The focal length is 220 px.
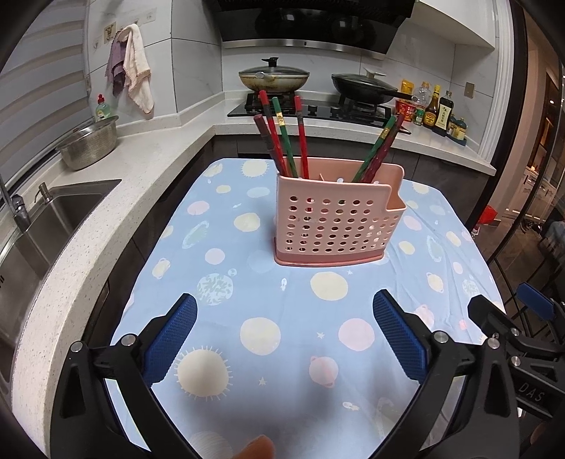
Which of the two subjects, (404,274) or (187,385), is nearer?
(187,385)

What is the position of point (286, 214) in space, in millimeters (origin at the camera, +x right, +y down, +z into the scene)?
(5, -18, 265)

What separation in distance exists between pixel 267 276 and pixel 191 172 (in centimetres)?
40.9

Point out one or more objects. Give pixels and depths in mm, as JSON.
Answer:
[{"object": "patterned blue tablecloth", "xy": [230, 254], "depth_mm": 329}, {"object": "pink perforated utensil holder", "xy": [332, 222], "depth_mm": 270}]

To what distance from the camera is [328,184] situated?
9.01 inches

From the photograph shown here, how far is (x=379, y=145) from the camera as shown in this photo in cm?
25.9

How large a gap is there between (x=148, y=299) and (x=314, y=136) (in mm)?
678

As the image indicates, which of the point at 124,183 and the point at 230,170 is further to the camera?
the point at 230,170

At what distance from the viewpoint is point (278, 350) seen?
228 millimetres

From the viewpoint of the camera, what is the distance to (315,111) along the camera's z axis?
2.521 ft

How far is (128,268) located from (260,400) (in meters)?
0.313

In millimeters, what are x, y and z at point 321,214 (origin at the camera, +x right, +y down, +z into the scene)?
(46, -18, 261)

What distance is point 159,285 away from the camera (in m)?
0.275

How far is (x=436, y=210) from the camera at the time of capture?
0.450m

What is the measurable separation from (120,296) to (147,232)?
155 millimetres

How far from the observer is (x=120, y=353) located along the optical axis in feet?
0.160

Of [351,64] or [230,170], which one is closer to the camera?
[230,170]

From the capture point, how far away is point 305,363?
21.7 cm
